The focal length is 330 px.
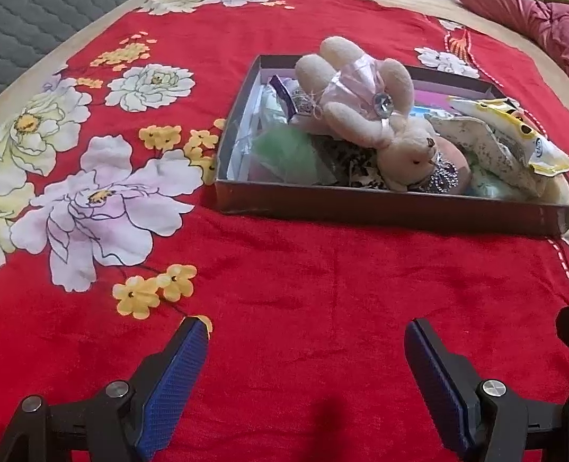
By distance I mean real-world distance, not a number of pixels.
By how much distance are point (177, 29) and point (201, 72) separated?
18.6 centimetres

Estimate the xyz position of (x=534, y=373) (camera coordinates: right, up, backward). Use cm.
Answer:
(16.0, -9.3, -15.0)

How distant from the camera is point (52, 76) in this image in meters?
0.34

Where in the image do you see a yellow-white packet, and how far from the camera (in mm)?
(526, 137), 178 mm

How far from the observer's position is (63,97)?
11.80 inches

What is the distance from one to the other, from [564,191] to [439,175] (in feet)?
0.44

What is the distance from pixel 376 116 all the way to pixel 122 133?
0.23 m

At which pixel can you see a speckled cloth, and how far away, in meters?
(479, 143), 0.205 meters

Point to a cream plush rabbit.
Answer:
(367, 111)

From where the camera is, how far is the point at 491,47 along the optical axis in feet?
1.60

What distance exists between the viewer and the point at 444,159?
0.658 feet

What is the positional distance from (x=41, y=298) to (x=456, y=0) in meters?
1.38

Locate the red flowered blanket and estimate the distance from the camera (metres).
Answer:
[314, 286], 0.191 metres

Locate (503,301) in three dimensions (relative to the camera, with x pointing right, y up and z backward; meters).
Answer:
(0.149, -0.048, -0.184)

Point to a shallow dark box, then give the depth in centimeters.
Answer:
(367, 209), 20.5 centimeters

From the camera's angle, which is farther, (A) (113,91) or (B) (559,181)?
(A) (113,91)

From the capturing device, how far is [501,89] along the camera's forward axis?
14.65 inches

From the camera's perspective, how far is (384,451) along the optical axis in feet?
0.44

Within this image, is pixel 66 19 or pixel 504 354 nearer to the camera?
pixel 504 354

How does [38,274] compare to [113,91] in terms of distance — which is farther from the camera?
[113,91]

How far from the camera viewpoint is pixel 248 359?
164 millimetres

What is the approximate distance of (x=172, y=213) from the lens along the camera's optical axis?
20.1 cm
